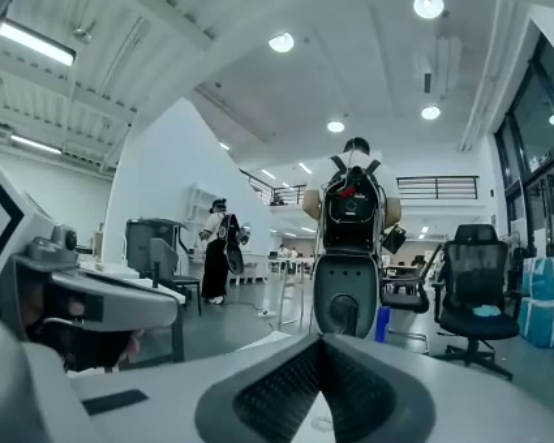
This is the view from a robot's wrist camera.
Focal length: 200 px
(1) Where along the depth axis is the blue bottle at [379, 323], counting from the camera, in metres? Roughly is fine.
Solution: 0.43 m.
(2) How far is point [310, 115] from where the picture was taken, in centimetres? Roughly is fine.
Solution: 593 cm.
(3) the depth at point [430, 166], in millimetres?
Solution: 4711 mm.
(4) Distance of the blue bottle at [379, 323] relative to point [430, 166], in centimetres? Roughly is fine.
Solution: 641 cm.
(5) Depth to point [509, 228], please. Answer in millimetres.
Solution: 2496 mm.
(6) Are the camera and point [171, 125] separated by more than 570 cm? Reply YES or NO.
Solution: NO.
